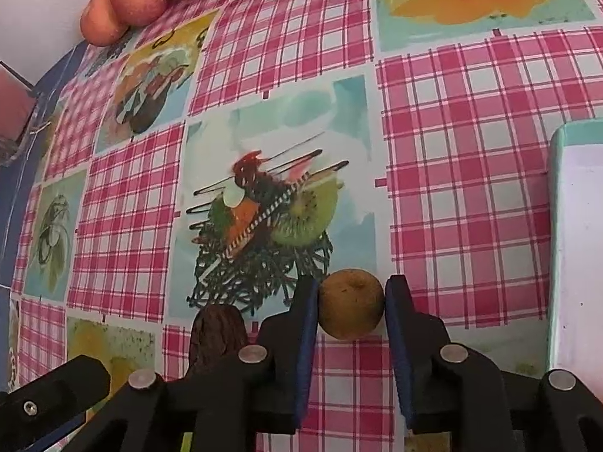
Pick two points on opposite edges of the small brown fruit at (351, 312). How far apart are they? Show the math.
Real size ≈ 2.6 cm
Opposite edges: (351, 268), (351, 341)
Size in pixels = 341 − 268 = 73 px
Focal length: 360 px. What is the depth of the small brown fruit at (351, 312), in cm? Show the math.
Depth = focal length × real size / size in pixels = 360 × 2.6 / 73 = 12.8 cm
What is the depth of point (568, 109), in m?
0.130
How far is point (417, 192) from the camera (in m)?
0.145
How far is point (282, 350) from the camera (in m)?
0.085
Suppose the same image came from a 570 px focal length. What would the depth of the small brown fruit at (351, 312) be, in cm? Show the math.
Depth = focal length × real size / size in pixels = 570 × 2.6 / 73 = 20.3 cm
